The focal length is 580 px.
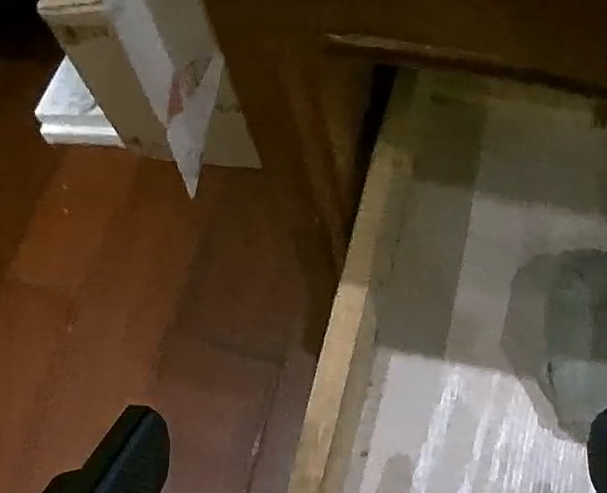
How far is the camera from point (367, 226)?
0.627 feet

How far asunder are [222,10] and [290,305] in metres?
0.418

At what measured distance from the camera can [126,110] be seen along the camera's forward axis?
55.1cm

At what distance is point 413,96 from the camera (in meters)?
0.213

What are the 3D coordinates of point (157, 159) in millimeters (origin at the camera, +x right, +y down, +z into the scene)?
(-164, -96, 629)

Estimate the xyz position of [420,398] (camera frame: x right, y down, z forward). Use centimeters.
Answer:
(4.7, 6.2, 22.9)

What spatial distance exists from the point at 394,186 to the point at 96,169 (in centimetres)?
52.6

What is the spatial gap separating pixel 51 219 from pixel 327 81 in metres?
0.554

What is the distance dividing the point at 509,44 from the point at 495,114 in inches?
6.62

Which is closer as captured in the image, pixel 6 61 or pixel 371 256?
pixel 371 256

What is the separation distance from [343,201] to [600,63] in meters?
0.121

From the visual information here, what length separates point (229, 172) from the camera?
61.2 cm

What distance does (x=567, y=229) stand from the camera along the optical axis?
247 mm

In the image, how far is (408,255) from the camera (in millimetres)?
254

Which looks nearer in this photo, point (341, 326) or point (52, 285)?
point (341, 326)

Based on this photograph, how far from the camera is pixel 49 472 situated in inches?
19.76

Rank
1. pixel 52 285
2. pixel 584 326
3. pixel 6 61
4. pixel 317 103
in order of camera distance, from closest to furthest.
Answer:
pixel 317 103 → pixel 584 326 → pixel 52 285 → pixel 6 61

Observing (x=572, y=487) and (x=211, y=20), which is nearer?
(x=211, y=20)

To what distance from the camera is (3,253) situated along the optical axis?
2.039 feet

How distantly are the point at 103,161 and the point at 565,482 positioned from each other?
1.953 ft

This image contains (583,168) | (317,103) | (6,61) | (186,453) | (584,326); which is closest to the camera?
(317,103)

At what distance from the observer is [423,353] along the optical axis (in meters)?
0.236

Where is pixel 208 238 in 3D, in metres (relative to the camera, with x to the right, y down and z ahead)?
(-0.096, -0.008, 0.581)
